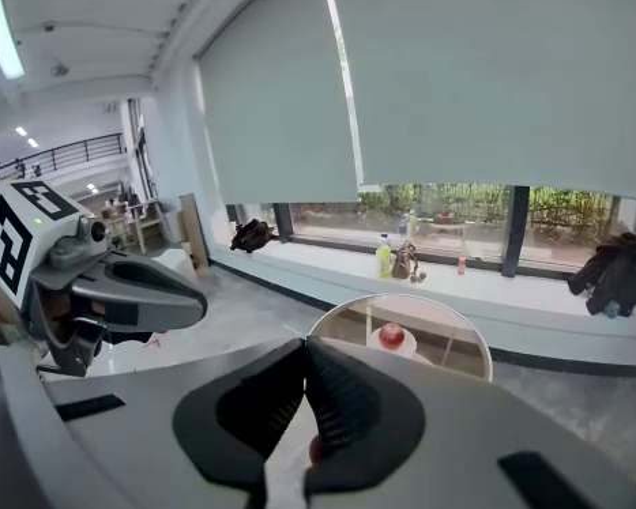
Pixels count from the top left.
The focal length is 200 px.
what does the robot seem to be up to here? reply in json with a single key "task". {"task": "reaching toward a round table with a red, round fruit-like object on it, probably to pick it up"}
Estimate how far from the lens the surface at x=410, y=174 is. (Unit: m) Roughly 1.09 meters from the viewpoint.
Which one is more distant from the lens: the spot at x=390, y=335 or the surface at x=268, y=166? The surface at x=268, y=166 is farther.
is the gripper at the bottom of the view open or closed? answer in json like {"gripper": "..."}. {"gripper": "closed"}
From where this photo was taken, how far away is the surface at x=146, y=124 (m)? 2.82 meters, roughly.
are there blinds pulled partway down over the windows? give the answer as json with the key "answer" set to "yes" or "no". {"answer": "yes"}
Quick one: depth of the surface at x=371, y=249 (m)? About 1.57 meters.
